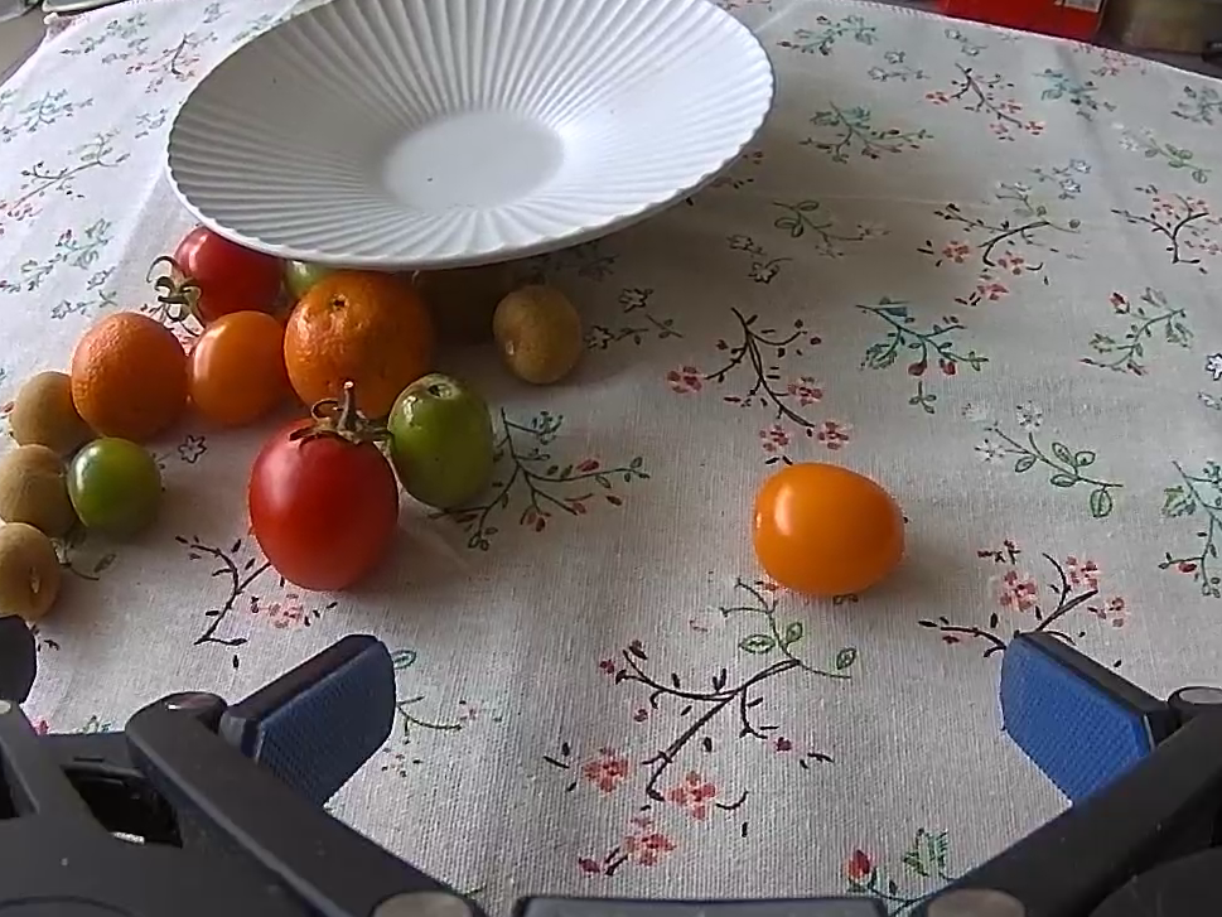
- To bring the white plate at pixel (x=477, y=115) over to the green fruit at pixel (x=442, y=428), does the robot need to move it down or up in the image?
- Down
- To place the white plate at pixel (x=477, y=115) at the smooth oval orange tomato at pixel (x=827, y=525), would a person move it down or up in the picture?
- Down
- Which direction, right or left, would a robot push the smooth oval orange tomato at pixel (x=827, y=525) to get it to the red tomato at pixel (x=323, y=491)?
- Left
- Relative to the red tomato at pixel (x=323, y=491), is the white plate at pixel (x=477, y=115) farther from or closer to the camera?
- Farther
